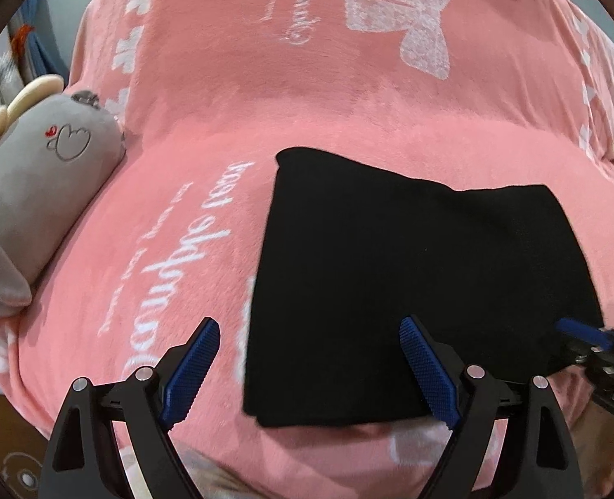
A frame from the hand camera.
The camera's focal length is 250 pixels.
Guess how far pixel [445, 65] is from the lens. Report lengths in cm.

The depth is 33.5 cm.

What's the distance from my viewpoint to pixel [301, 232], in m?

The depth is 0.182 m.

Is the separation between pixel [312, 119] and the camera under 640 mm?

Yes

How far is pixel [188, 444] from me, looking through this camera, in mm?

Maybe 123 mm.

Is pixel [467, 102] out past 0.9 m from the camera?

No

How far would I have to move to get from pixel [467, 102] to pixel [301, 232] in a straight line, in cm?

Roughly 46.0 cm.

